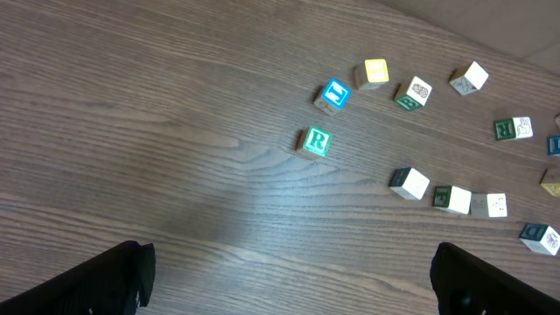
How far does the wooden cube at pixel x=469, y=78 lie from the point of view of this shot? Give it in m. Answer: Depth: 0.395 m.
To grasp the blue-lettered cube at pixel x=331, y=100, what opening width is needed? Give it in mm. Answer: It's about 33 mm across.
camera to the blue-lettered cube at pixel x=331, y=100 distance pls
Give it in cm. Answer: 34.4 cm, roughly.
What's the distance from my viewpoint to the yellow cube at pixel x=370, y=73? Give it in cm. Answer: It's roughly 36.0 cm from the lens.
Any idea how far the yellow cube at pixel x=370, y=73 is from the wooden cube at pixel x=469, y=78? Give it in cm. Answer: 15.5 cm or so.
